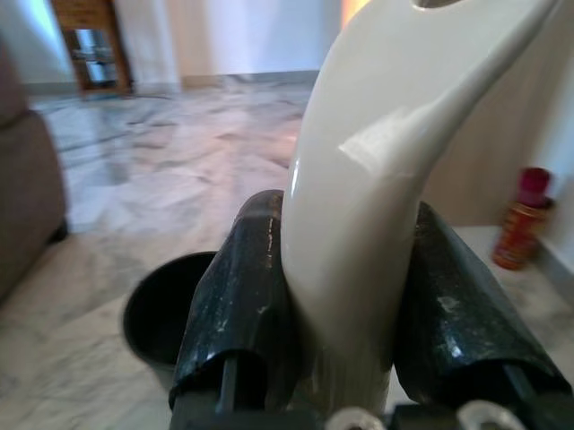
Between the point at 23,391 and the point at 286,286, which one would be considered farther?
the point at 23,391

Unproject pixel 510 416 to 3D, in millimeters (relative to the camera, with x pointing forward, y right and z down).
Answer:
(68, 42, 38)

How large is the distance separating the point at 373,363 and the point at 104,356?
103.4 cm

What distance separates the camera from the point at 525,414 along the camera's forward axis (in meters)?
0.069

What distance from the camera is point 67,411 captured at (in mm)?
824

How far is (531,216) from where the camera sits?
0.974m

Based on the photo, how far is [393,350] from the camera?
65mm

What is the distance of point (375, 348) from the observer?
6.2 centimetres

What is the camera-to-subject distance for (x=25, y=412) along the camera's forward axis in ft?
2.712

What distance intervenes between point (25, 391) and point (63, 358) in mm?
92

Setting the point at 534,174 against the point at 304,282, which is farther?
the point at 534,174

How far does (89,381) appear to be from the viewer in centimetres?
87.0

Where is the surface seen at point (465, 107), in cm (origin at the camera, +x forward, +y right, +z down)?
(6.7, 3.3, -1.9)

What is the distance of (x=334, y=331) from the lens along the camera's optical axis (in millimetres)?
60

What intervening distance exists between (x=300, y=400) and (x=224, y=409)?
0.016 metres

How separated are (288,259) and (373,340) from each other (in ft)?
0.066

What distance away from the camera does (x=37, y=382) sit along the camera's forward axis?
2.863ft

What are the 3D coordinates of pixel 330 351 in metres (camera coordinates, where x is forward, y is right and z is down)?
(0.062, 0.008, 0.024)

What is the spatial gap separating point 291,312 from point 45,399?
1052 mm

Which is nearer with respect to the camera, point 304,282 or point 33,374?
point 304,282
